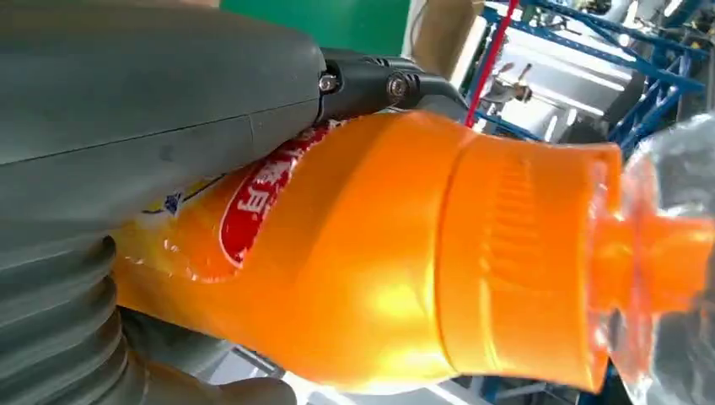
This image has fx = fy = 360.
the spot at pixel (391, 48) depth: 810 mm
